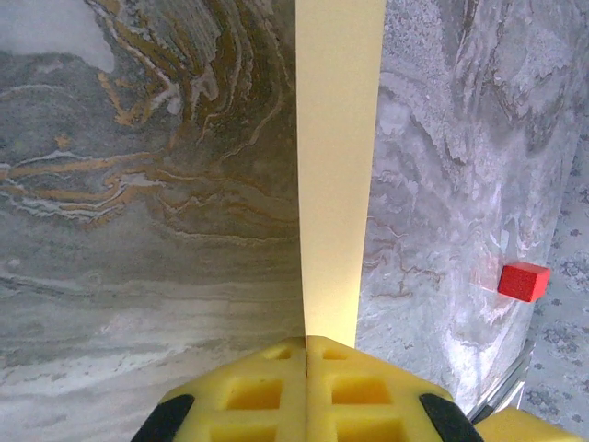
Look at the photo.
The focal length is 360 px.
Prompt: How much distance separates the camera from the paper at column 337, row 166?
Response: 12.6 cm

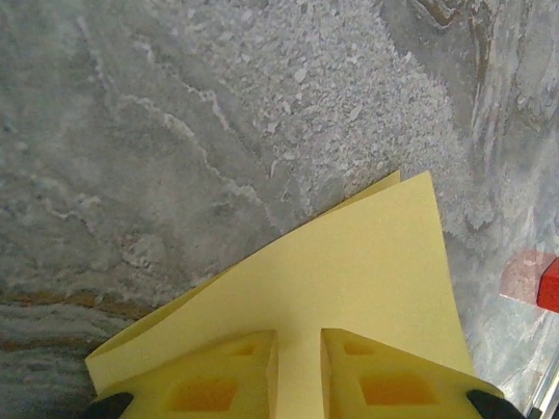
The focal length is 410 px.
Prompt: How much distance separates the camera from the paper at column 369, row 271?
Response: 11.8 cm

